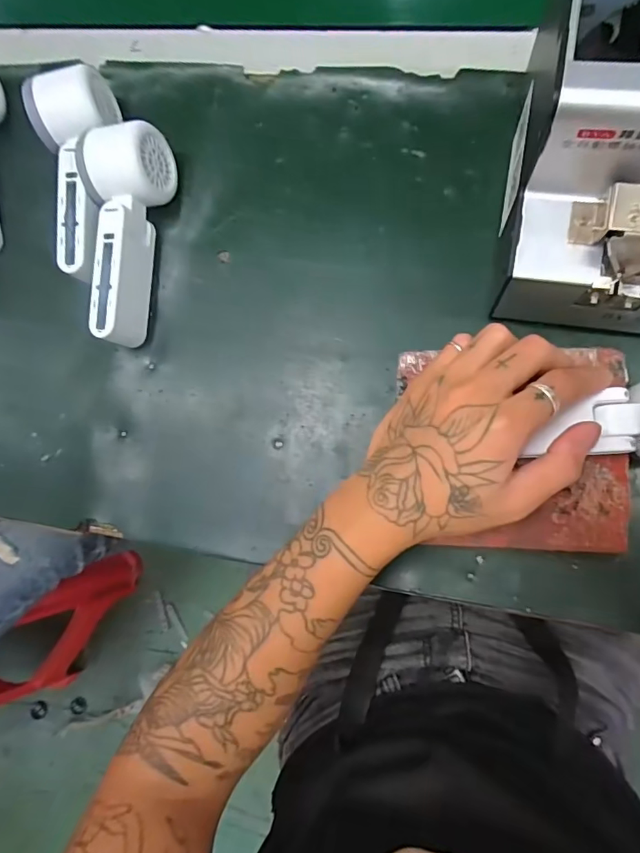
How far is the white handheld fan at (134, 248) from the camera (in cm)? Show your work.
Opposite edges: (127, 122), (136, 348)
Real span ≈ 17.7 cm
Span in pixels = √((136 - 127)² + (348 - 122)²) = 226 px
Focal length ≈ 480 px
Depth = focal length · real span / span in pixels = 480 · 17.7 / 226 = 37.6 cm
